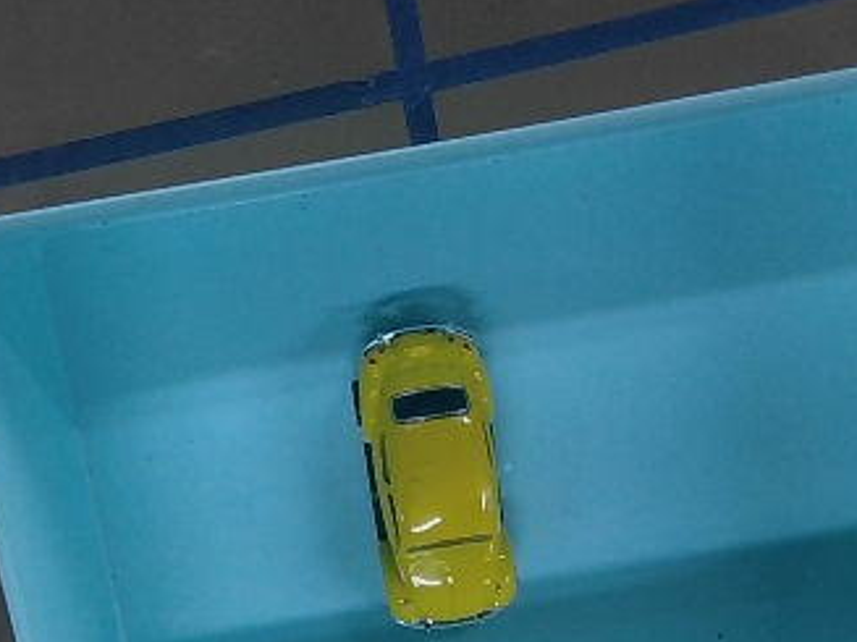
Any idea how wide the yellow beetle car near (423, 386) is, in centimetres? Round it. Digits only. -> 4
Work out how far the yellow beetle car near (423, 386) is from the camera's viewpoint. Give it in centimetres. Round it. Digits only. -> 41
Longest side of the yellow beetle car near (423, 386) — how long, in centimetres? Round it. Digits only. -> 11
